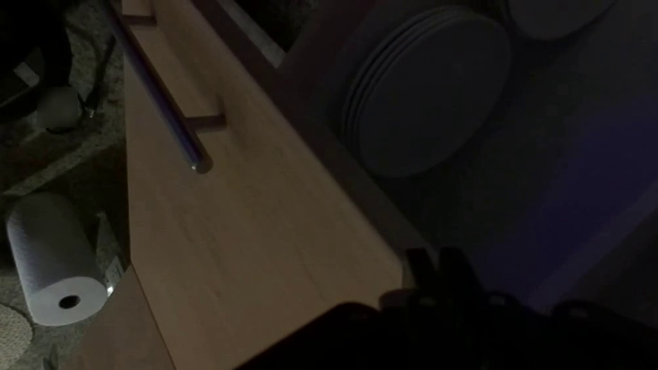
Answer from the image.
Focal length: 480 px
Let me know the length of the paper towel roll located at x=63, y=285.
At its longest, the paper towel roll located at x=63, y=285 measures roughly 30.9 cm.
